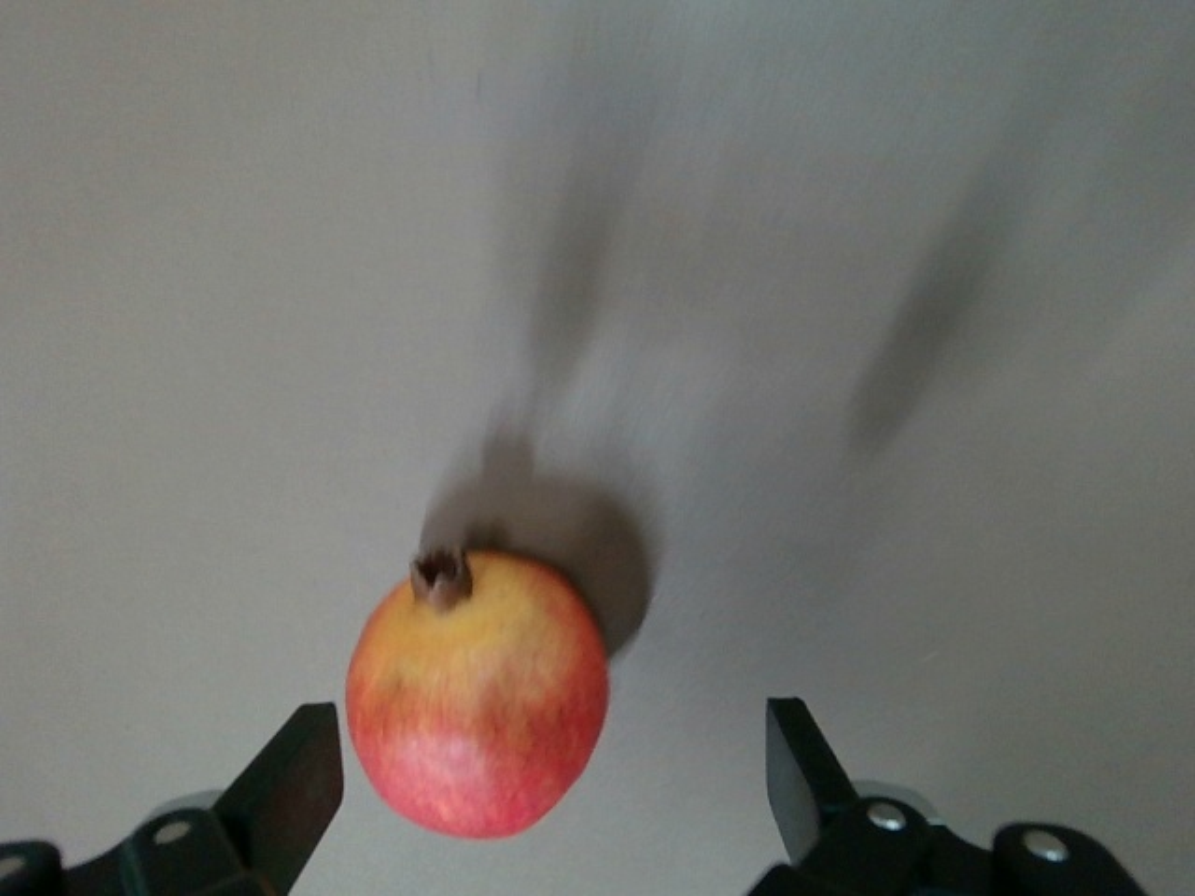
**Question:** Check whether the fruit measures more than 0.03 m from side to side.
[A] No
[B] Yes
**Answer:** B

